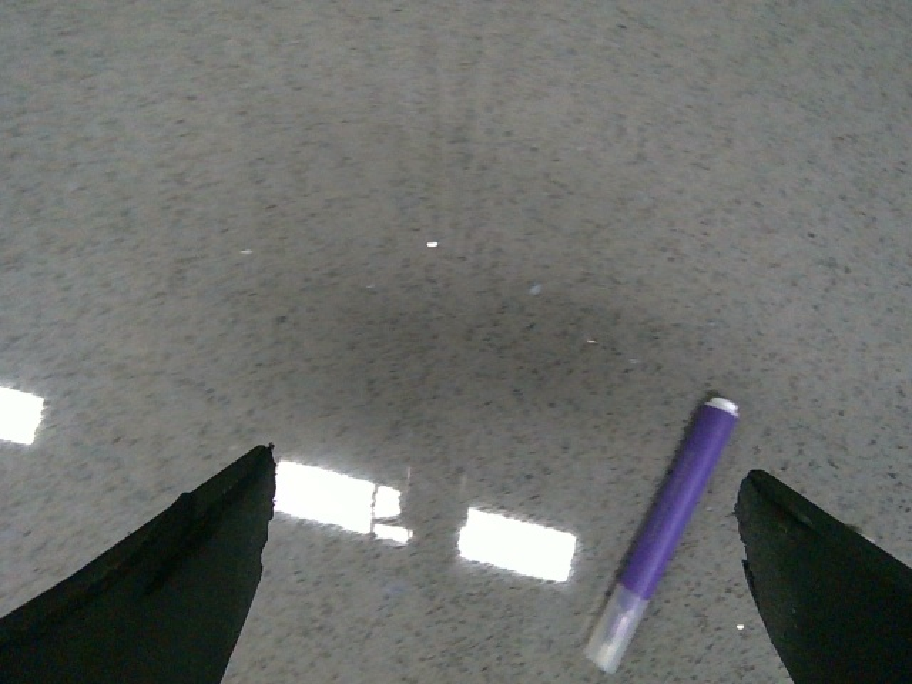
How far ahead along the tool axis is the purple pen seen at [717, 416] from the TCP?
The purple pen seen at [717, 416] is 0.134 metres ahead.

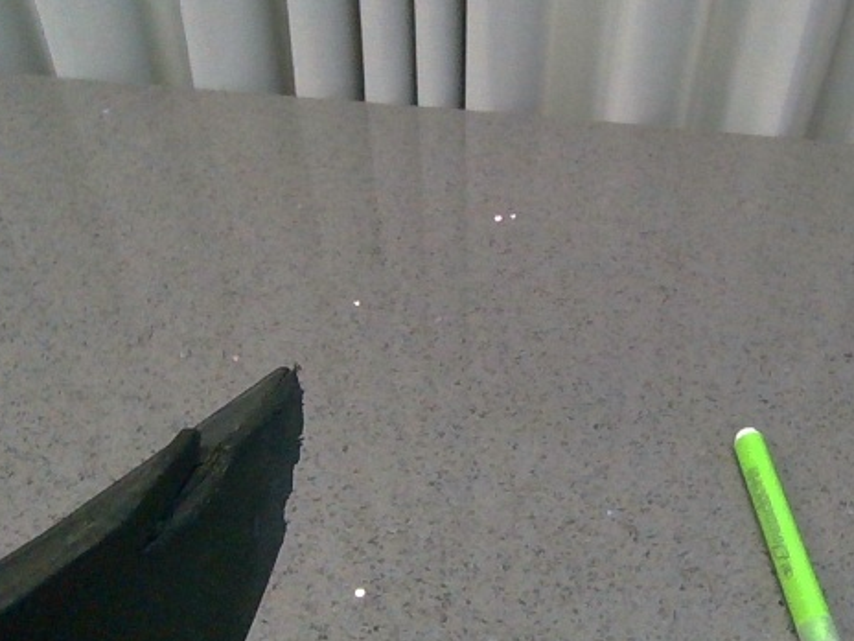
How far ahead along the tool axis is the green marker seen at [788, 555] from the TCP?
The green marker seen at [788, 555] is 0.127 metres ahead.

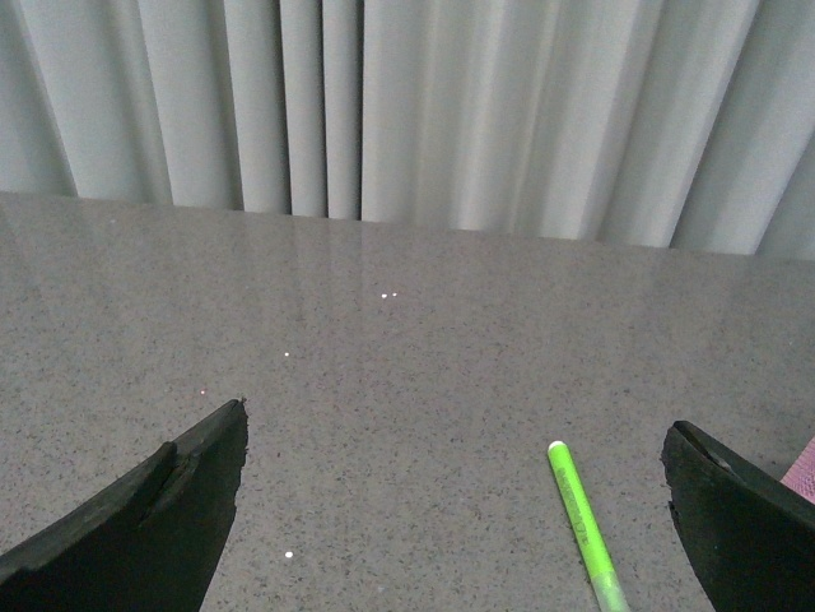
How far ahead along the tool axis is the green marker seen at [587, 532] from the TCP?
The green marker seen at [587, 532] is 0.126 metres ahead.

